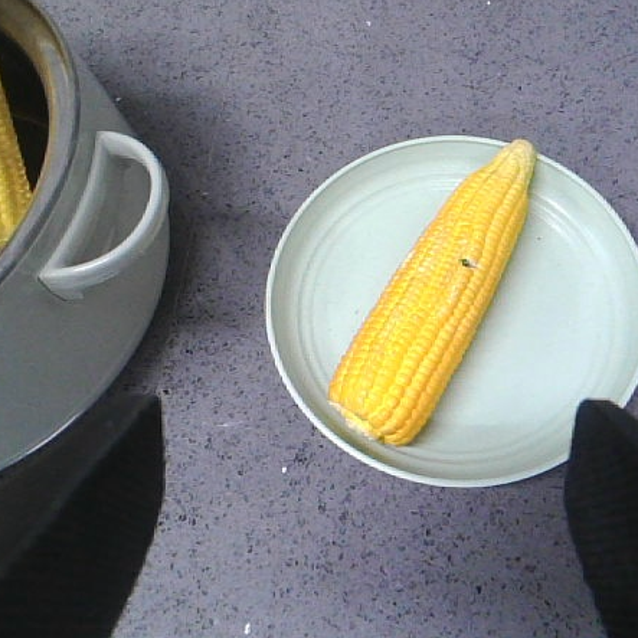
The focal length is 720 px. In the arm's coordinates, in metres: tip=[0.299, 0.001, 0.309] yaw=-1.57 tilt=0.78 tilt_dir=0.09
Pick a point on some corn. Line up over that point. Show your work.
Corn: at (399, 362)
Spot straight below the gripper: (403, 537)
Gap right in the picture: about 0.000 m
Gap up in the picture: about 0.072 m
Picture right, in the arm's axes = (cos(yaw), sin(yaw)) = (cos(-1.57), sin(-1.57)) = (0.001, -1.000)
Picture up, in the arm's axes = (-sin(yaw), cos(yaw)) = (1.000, 0.001)
Move = gap right * picture right + gap up * picture up = 0.000 * (0.001, -1.000) + 0.072 * (1.000, 0.001) = (0.072, 0.000) m
Target = tip + move = (0.299, 0.001) + (0.072, 0.000) = (0.371, 0.001) m
Distance to move = sqrt(0.072^2 + 0.000^2) = 0.072 m
Lined up already (within 0.02 m)? 0.072 >= 0.02, so no
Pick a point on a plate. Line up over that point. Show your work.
Plate: at (563, 336)
Spot straight below the gripper: (403, 537)
Gap right in the picture: about 0.083 m
Gap up in the picture: about 0.097 m
Picture right, in the arm's axes = (cos(yaw), sin(yaw)) = (cos(-1.57), sin(-1.57)) = (0.001, -1.000)
Picture up, in the arm's axes = (-sin(yaw), cos(yaw)) = (1.000, 0.001)
Move = gap right * picture right + gap up * picture up = 0.083 * (0.001, -1.000) + 0.097 * (1.000, 0.001) = (0.097, -0.083) m
Target = tip + move = (0.299, 0.001) + (0.097, -0.083) = (0.396, -0.082) m
Distance to move = sqrt(0.097^2 + (-0.083)^2) = 0.128 m
Lined up already (within 0.02 m)? 0.128 >= 0.02, so no
